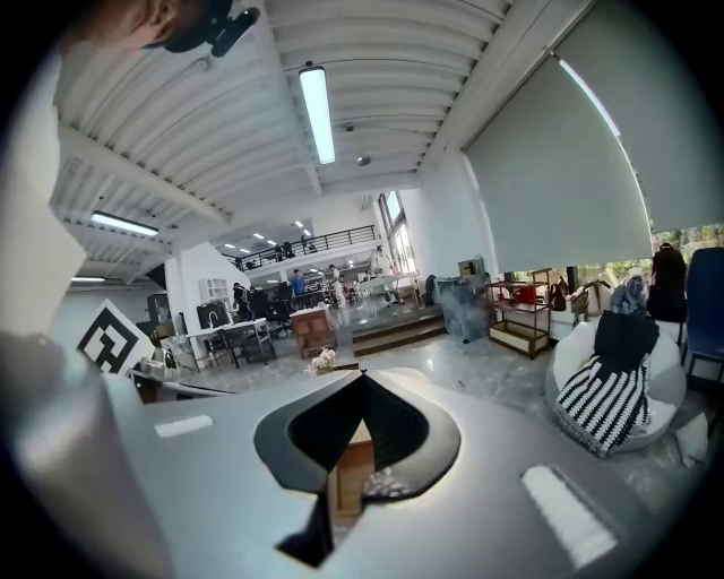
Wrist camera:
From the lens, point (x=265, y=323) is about 290.8 centimetres away.
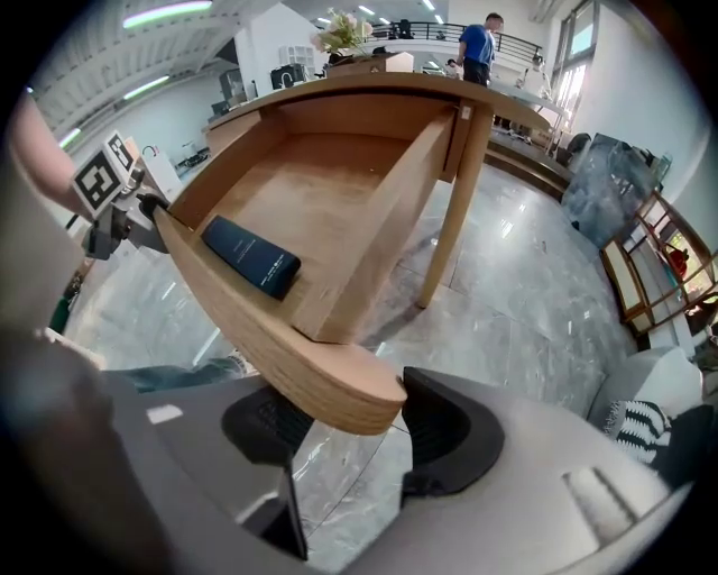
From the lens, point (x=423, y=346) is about 38.8 centimetres away.
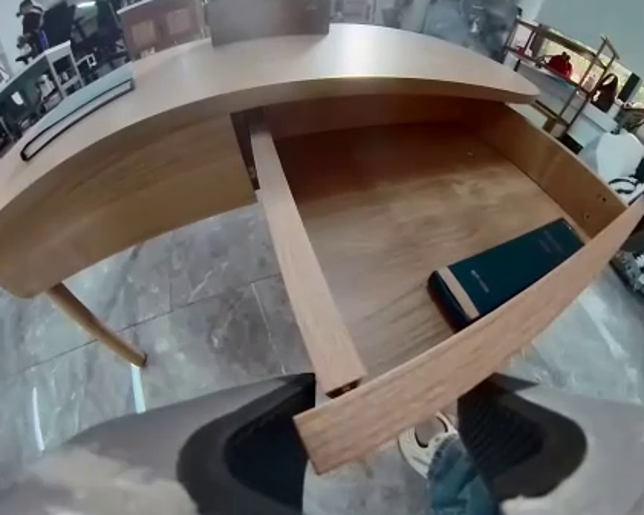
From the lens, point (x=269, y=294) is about 54.6 centimetres away.
